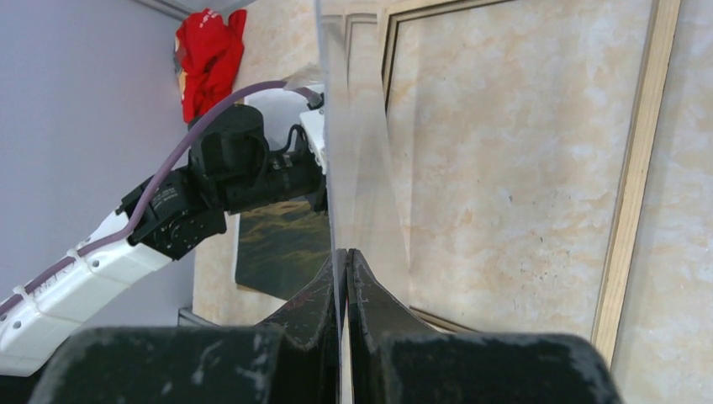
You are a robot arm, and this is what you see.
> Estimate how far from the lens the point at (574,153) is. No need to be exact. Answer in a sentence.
The camera is 15 inches from the point at (574,153).
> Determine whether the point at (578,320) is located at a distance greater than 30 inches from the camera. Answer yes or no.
no
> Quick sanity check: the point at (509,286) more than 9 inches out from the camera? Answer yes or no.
yes
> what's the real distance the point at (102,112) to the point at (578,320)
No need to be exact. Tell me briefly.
Estimated: 36 inches.
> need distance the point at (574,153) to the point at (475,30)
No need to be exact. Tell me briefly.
Close to 8 inches.
